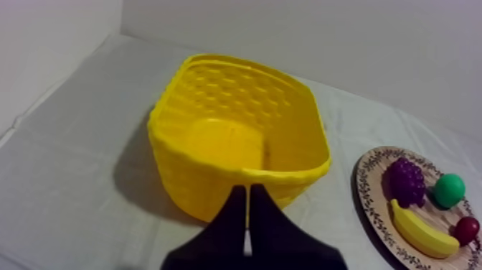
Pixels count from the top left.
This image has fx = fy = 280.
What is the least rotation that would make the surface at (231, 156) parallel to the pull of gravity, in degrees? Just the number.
89
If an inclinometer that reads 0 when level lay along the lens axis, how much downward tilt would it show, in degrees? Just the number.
38
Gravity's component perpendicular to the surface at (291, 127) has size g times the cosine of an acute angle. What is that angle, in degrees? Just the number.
77
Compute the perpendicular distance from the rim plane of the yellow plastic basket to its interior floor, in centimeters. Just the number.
11.3
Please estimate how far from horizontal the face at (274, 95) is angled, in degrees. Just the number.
82
